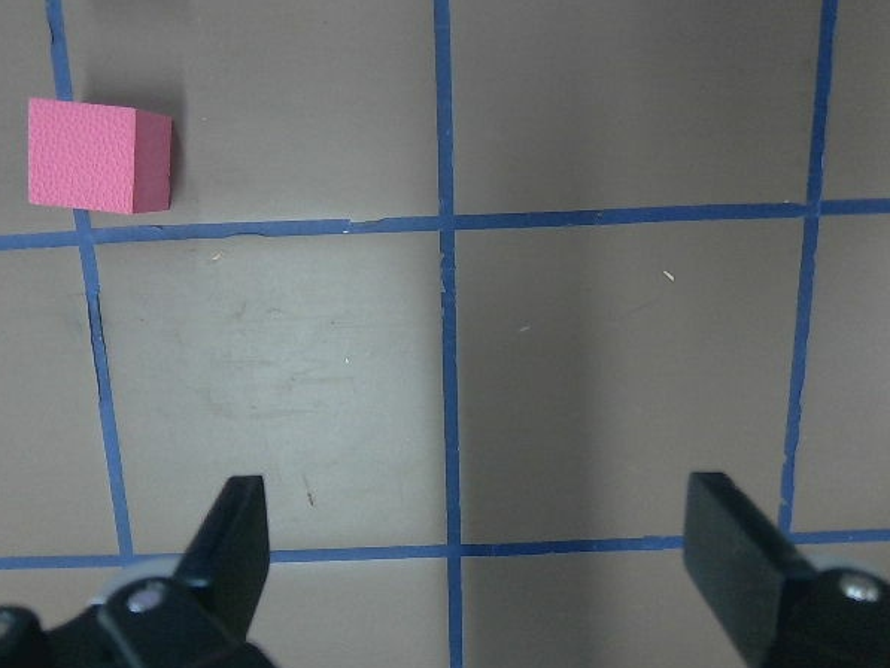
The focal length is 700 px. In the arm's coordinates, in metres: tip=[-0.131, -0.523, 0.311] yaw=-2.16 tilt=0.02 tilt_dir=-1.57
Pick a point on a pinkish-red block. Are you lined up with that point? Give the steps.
Pinkish-red block: at (100, 158)
Going straight down, the gripper lands at: (445, 283)
Error right in the image ~ -0.195 m
Error up in the image ~ 0.084 m
Image right, in the arm's axes = (cos(yaw), sin(yaw)) = (cos(-2.16), sin(-2.16)) = (-0.556, -0.831)
Image up, in the arm's axes = (-sin(yaw), cos(yaw)) = (0.831, -0.556)
Move = error right * image right + error up * image up = -0.195 * (-0.556, -0.831) + 0.084 * (0.831, -0.556) = (0.178, 0.115) m
Target = tip + move = (-0.131, -0.523) + (0.178, 0.115) = (0.047, -0.408) m
Distance to move = sqrt(0.178**2 + 0.115**2) = 0.212 m
Lined up (within 0.02 m)? 0.212 >= 0.02, so no
